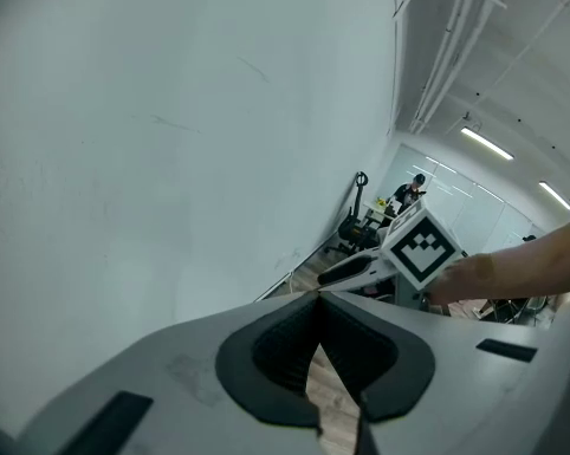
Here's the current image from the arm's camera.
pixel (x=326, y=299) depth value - 10 centimetres
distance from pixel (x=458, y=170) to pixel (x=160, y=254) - 508 centimetres
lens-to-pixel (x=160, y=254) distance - 38 centimetres
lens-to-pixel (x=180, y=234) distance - 41 centimetres
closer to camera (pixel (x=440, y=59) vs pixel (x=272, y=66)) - pixel (x=272, y=66)
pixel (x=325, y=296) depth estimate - 11 centimetres
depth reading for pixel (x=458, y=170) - 283 centimetres
